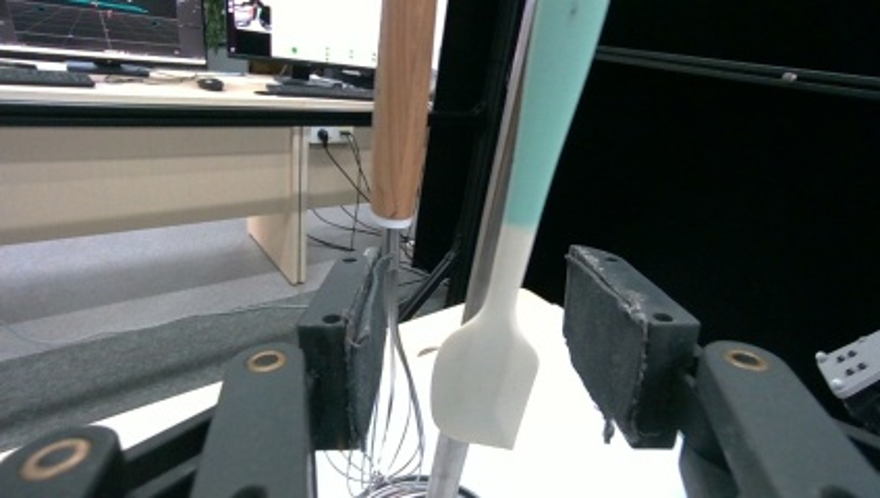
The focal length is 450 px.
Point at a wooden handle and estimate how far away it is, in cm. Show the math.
Pixel: (401, 115)
Edge pixels: (373, 110), (425, 113)
Size in pixels = √((425 − 373)² + (113 − 110)²) = 52 px
Real size ≈ 1.8 cm
Distance from the camera = focal length × real size / size in pixels = 450 × 1.8 / 52 = 15.6 cm
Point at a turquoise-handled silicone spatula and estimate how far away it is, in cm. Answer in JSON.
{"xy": [484, 376], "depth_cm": 18.5}
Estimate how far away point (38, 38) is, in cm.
135.0
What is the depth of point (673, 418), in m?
0.078
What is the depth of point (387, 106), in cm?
14.9
